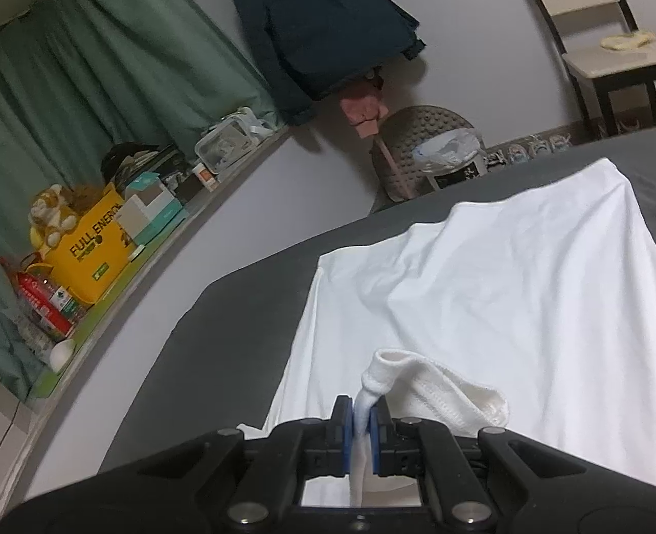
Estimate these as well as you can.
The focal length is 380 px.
The range from the camera to pixel (344, 182) is 149.4 cm.
As far as I can tell, the yellow container seen at (92, 251) is 94.3 cm from the camera.
The ledge seen at (153, 250) lies at roughly 80.5 cm from the camera.
Of the two, the dark jacket seen at (322, 26) and pixel (177, 104), the one nearest the camera is the dark jacket seen at (322, 26).
In the comparison between pixel (630, 222) and pixel (135, 23), the closer to the camera is pixel (630, 222).
Measured from the camera, pixel (594, 83) is 82.2 cm away.
The camera sees pixel (635, 366) at a depth of 18.6 cm.
